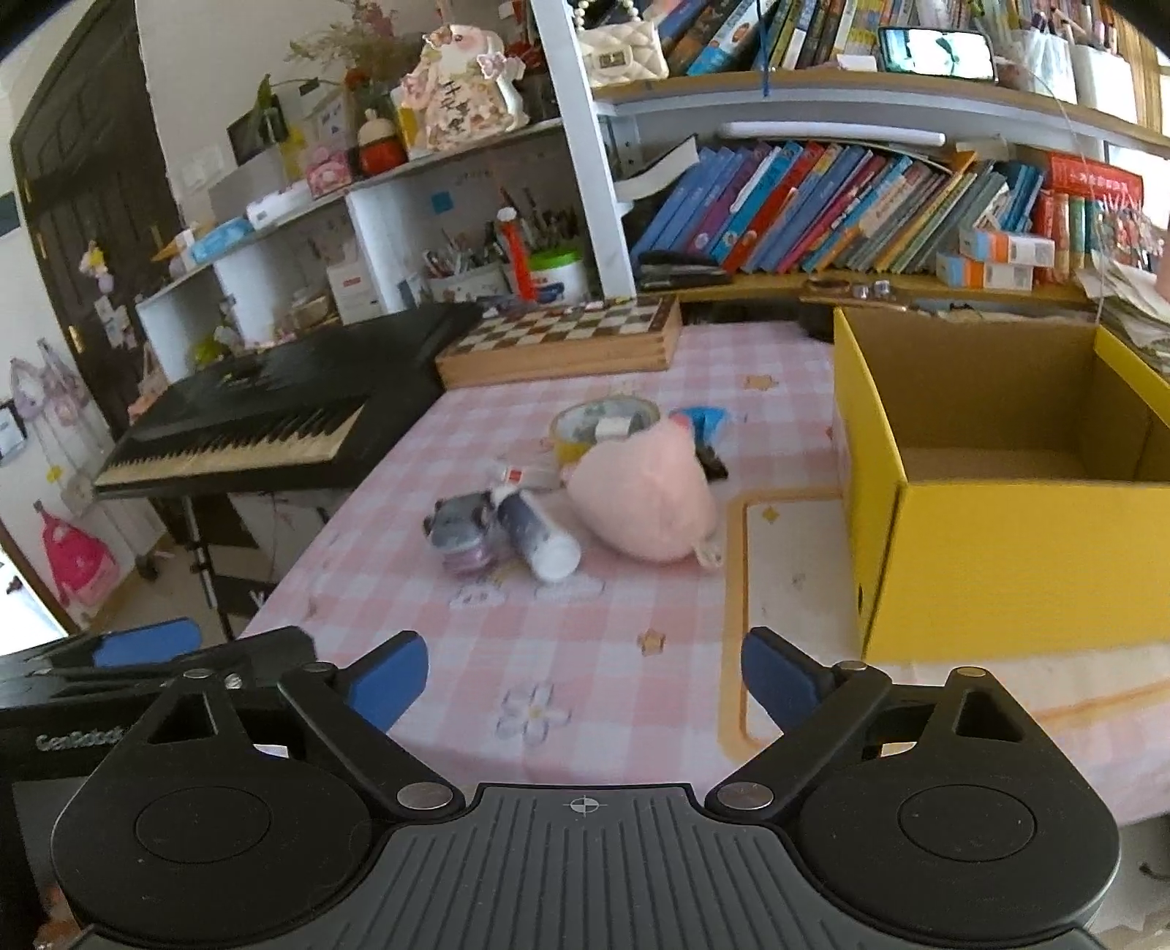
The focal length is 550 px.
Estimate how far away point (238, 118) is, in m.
0.834
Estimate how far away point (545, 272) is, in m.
0.748
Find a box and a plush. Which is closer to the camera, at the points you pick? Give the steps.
Box: pixel (1010, 527), depth: about 17.6 cm
Plush: pixel (648, 505), depth: about 31.3 cm
Depths: 17.6 < 31.3
Answer: box
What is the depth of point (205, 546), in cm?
110.4
